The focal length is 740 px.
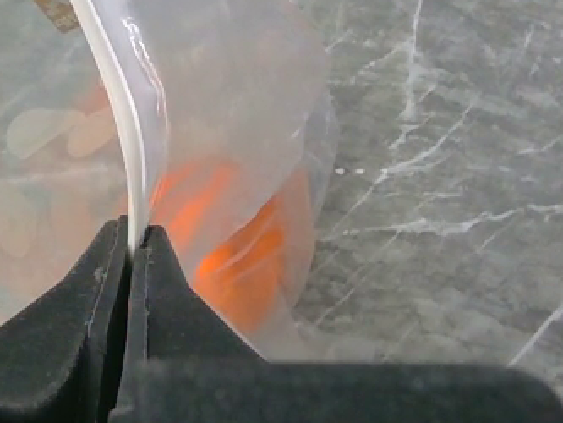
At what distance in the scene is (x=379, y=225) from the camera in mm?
401

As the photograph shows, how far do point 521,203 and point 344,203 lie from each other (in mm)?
92

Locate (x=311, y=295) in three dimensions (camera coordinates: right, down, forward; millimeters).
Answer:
(13, 42, 384)

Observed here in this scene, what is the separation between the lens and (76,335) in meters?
0.09

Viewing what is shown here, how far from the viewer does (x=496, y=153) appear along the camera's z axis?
1.380 feet

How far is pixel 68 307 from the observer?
0.10 m

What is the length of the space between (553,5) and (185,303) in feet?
1.39

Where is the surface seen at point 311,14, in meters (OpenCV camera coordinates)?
(0.017, -0.121, 0.451)

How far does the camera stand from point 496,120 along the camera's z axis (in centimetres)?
42.8

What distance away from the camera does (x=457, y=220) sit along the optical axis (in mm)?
404

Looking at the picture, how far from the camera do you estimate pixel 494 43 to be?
1.471 ft

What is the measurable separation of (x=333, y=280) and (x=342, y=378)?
0.35 m

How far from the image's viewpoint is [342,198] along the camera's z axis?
0.41 meters

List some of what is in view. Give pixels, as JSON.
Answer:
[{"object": "orange fruit", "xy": [235, 246]}]

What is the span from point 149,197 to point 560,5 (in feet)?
1.39
